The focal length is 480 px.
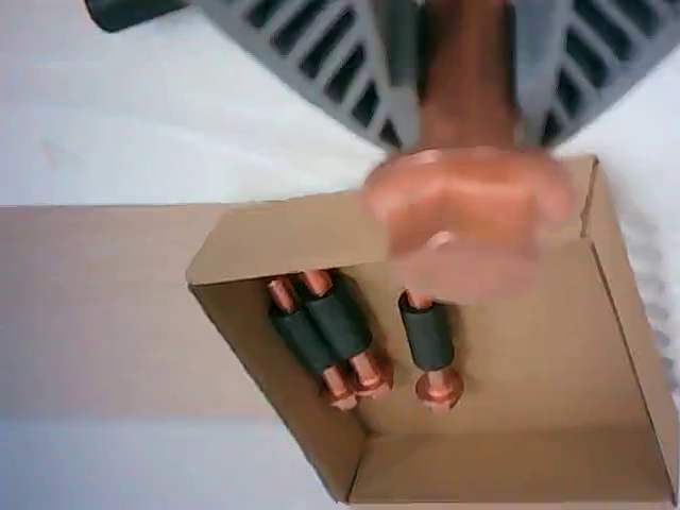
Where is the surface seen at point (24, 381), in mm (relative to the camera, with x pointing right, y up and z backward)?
(-226, -91, -346)

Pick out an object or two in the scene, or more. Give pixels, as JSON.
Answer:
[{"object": "bolt", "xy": [468, 213]}]

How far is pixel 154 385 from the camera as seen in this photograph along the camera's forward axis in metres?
0.337

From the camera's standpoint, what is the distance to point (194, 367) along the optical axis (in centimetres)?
33.2

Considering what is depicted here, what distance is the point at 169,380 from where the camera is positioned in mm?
336

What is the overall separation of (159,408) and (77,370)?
63mm

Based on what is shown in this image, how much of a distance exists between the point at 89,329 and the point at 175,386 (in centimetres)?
7.0

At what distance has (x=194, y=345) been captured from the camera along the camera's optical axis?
0.328 metres

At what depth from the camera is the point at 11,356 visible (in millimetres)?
342

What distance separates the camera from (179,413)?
0.342 m

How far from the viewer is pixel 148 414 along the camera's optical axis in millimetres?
344

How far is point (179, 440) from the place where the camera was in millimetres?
345

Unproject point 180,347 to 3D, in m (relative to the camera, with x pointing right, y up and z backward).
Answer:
(-0.109, -0.063, -0.329)
